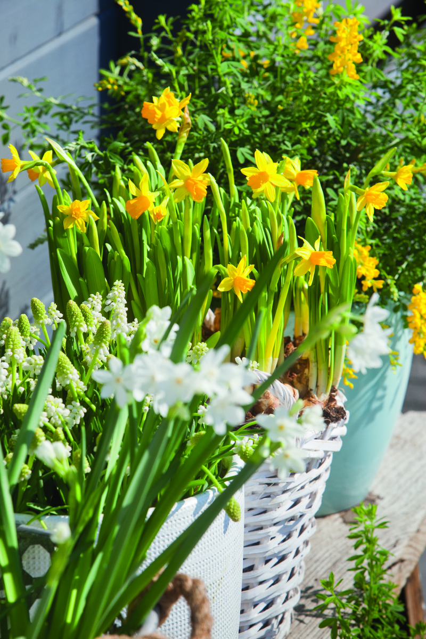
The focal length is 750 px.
how far away is the yellow daffodil flower @ (164, 112) from the camera in this shot
[a] 168.3 centimetres
[b] 81.0 centimetres
b
Find which of point (148, 369) and the green flower stem @ (278, 317) lies farther from the camera.
[a] point (148, 369)
[b] the green flower stem @ (278, 317)
b
Which is more close to camera, point (277, 229) or point (387, 273)?
[a] point (387, 273)
[b] point (277, 229)
b
Where along the depth axis is point (166, 264), counting from the camera?
[a] 40.9 centimetres
[b] 82.8 centimetres
b
